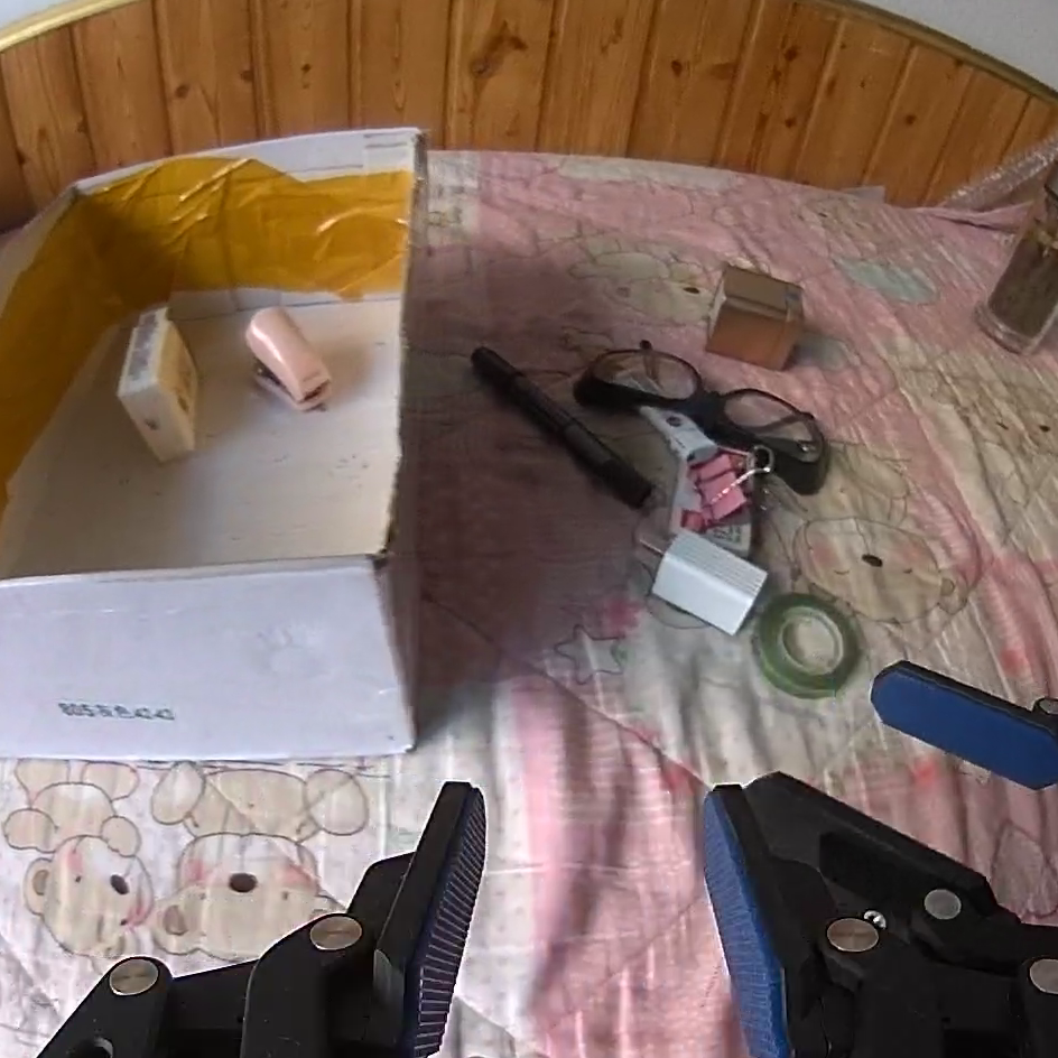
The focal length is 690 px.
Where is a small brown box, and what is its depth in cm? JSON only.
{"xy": [754, 314], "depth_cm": 37.8}
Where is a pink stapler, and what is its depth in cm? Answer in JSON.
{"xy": [289, 361], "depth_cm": 31.7}
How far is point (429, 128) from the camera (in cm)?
52.5
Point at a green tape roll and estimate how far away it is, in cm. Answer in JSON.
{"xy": [805, 644], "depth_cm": 30.1}
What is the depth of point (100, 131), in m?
0.41
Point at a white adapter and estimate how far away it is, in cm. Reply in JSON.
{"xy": [710, 583], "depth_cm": 28.4}
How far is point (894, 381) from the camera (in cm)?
42.8
